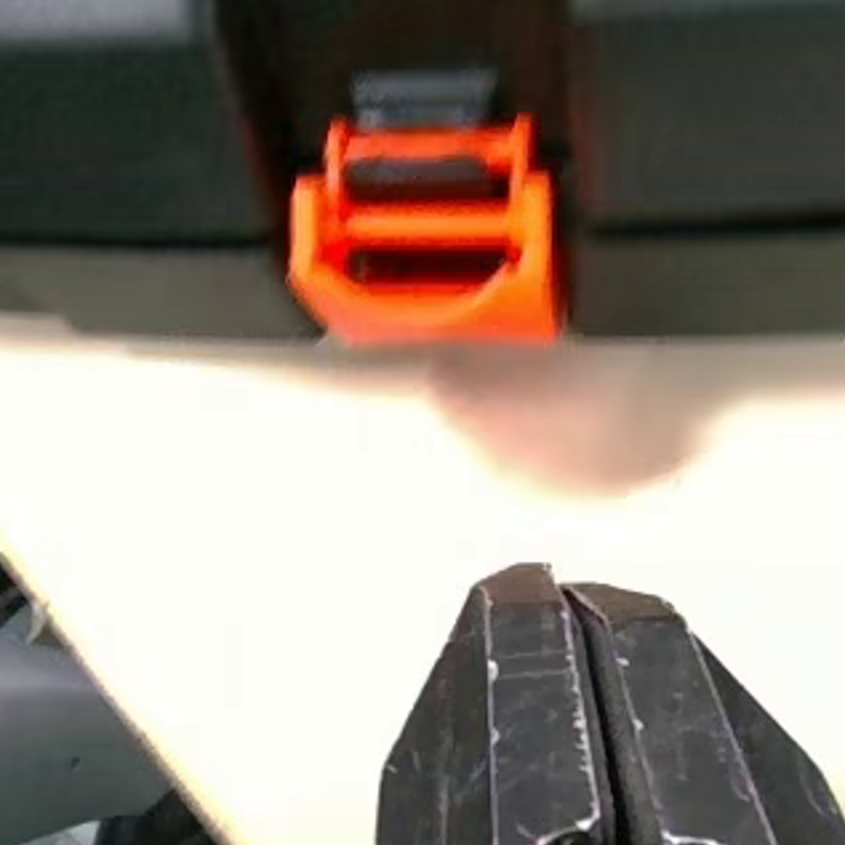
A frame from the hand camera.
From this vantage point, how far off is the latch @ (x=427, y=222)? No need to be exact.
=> 11 cm
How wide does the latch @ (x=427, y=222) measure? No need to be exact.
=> 3 cm
